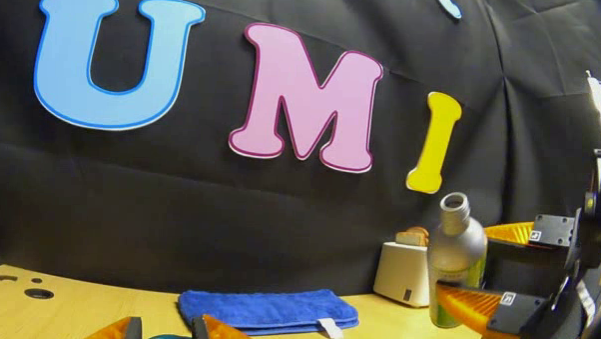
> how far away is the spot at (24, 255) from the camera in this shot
Its depth is about 424 millimeters.
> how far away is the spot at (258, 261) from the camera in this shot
Its depth is about 638 millimeters.
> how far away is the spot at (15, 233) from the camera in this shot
Its depth is about 409 millimeters.
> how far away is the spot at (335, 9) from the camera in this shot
Its depth is about 742 millimeters.
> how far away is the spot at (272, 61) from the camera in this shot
Its depth is about 635 millimeters.
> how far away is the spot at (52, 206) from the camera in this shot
Its depth is about 441 millimeters.
